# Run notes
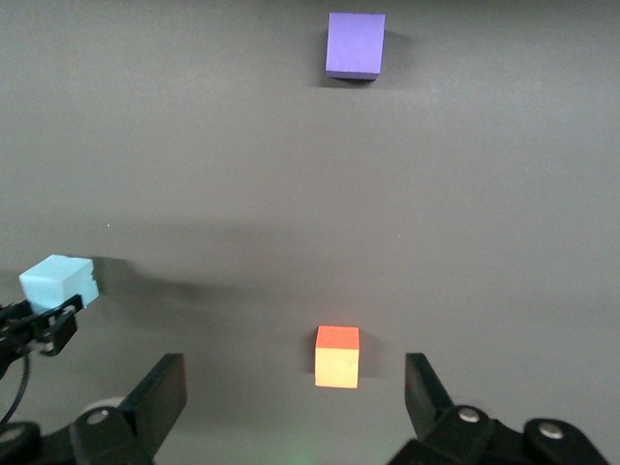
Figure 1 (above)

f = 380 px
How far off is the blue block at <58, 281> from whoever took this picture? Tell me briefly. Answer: Roughly 19.4 inches from the viewpoint.
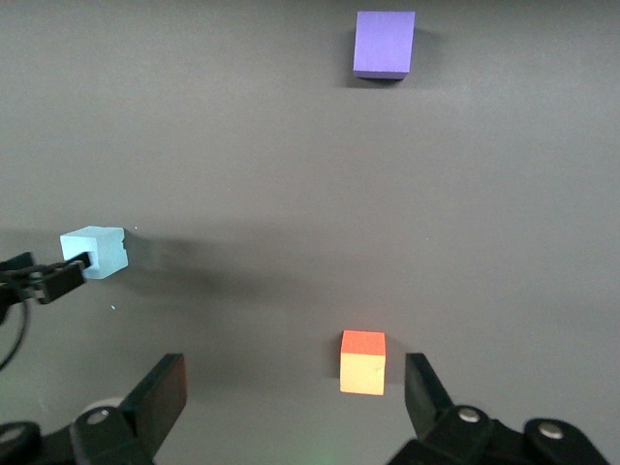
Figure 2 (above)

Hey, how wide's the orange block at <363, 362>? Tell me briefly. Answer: Looks like 2.5 inches.
